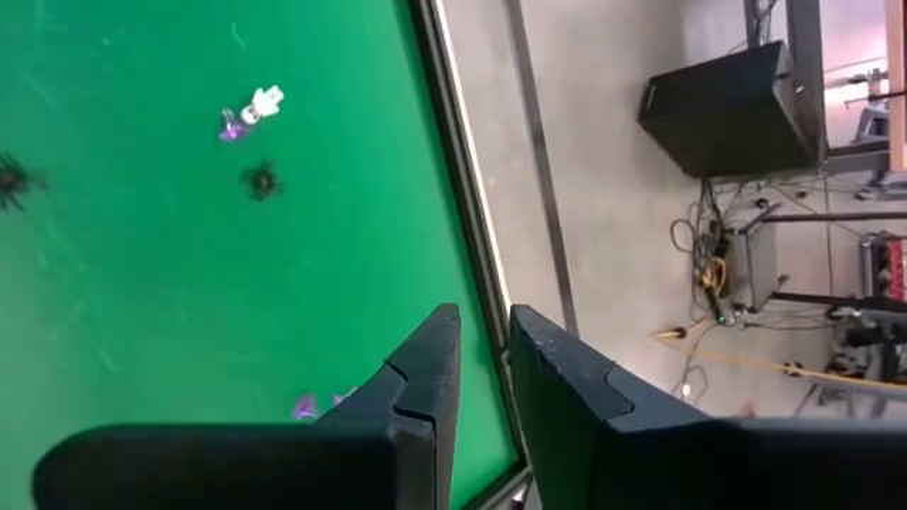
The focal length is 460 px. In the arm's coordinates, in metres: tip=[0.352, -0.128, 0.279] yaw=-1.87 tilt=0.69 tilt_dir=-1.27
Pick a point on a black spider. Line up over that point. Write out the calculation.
Black spider: at (260, 176)
Where the gripper would land: (250, 280)
Error right in the picture ≈ 0.007 m
Error up in the picture ≈ 0.080 m
Picture right, in the arm's axes = (cos(yaw), sin(yaw)) = (cos(-1.87), sin(-1.87)) = (-0.295, -0.956)
Picture up, in the arm's axes = (-sin(yaw), cos(yaw)) = (0.956, -0.295)
Move = error right × picture right + error up × picture up = 0.007 × (-0.295, -0.956) + 0.080 × (0.956, -0.295) = (0.074, -0.030) m
Target = tip + move = (0.352, -0.128) + (0.074, -0.030) = (0.426, -0.158) m
Distance to move = √(0.074² + (-0.030)²) = 0.080 m
Already lined up (within 0.02 m)? 0.080 ≥ 0.02, so no
